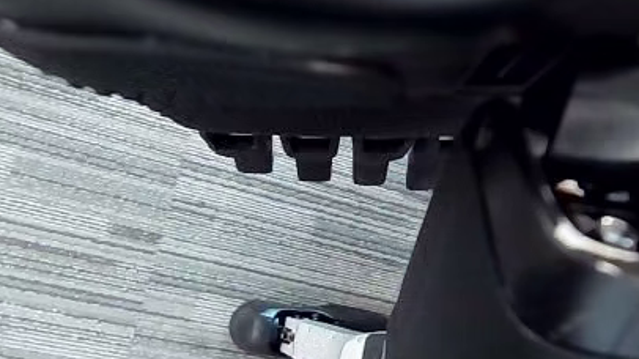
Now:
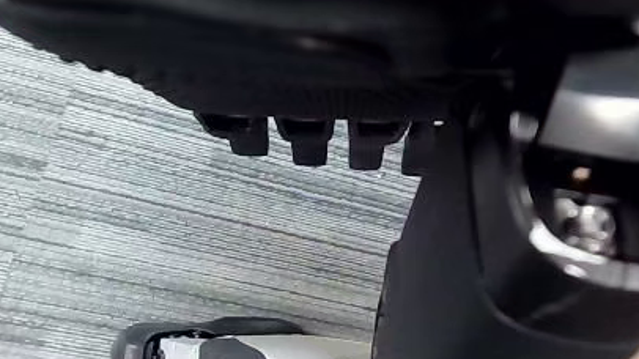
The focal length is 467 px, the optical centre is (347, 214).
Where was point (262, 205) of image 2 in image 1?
[361, 273]
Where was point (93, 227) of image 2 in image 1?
[208, 299]
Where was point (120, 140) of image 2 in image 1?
[229, 211]
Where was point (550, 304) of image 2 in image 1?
on the gripper
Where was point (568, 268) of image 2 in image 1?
moved
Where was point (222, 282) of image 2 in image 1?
hidden
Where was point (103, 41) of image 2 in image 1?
on the gripper
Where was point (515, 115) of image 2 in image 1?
on the gripper
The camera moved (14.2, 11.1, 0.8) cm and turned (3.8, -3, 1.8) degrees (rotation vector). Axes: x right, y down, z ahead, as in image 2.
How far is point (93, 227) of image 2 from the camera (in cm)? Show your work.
Same point in image 1: (208, 299)
Lens distortion: small
Without the rotation = (208, 299) rotated by (-3.8, 3, -1.8) degrees = (236, 334)
Disparity in x = 236 − 93 = 143 px
Pixels from centre = 236 − 347 = -111 px
Depth = (focal length × move right − pixels from centre × move ahead) ÷ disparity = (467 × 14.2 − (-111) × 0.8) ÷ 143 = (6631.4 − (-88.8)) ÷ 143 = 6720.2 ÷ 143 = 47.0 cm
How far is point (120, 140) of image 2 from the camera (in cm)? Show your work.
Same point in image 1: (229, 211)
Lens distortion: small
Without the rotation = (229, 211) rotated by (-3.8, 3, -1.8) degrees = (255, 245)
Disparity in x = 255 − 120 = 135 px
Pixels from centre = 255 − 347 = -92 px
Depth = (focal length × move right − pixels from centre × move ahead) ÷ disparity = (467 × 14.2 − (-92) × 0.8) ÷ 135 = (6631.4 − (-73.6)) ÷ 135 = 6705 ÷ 135 = 49.7 cm
